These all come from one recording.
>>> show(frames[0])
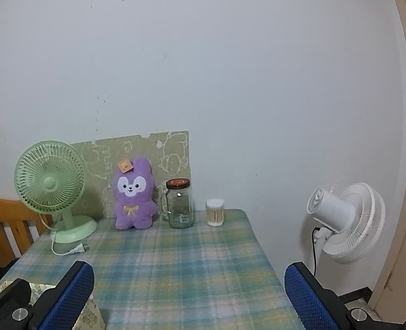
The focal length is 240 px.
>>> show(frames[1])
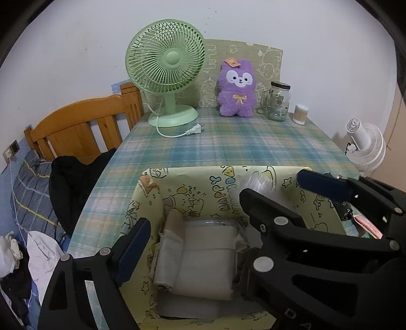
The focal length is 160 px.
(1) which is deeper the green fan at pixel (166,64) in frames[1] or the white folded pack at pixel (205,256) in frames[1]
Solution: green fan
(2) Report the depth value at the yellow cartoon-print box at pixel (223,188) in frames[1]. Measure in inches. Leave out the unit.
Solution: 6.6
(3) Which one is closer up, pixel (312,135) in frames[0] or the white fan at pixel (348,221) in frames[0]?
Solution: white fan at pixel (348,221) in frames[0]
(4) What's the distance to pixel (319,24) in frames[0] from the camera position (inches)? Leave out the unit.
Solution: 28.3
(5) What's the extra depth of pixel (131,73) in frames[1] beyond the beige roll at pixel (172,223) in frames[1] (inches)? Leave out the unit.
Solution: 4.6
